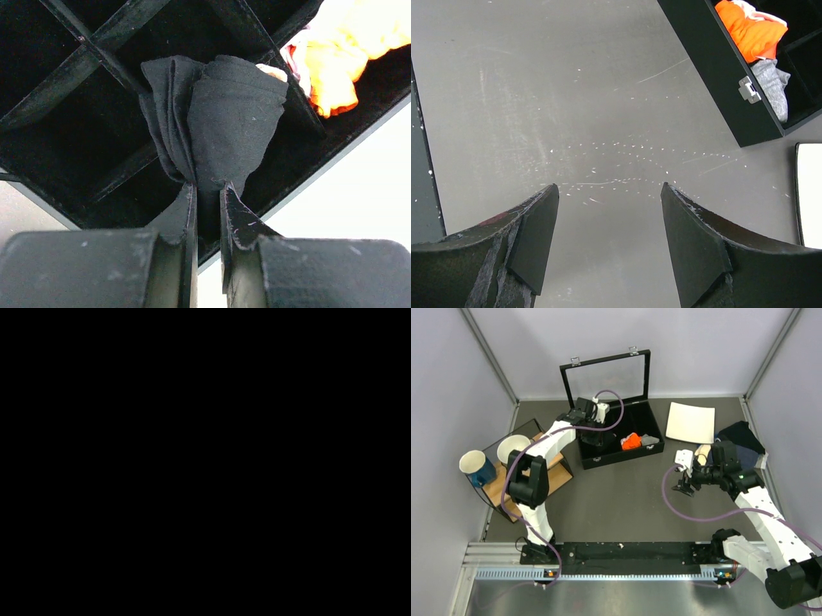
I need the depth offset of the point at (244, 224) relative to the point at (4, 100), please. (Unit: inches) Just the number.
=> -4.6
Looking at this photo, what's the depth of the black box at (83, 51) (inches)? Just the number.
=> 5.8
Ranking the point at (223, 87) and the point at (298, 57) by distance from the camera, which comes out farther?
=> point at (298, 57)
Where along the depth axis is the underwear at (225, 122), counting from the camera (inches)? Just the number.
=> 4.8
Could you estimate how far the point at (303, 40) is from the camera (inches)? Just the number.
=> 6.6
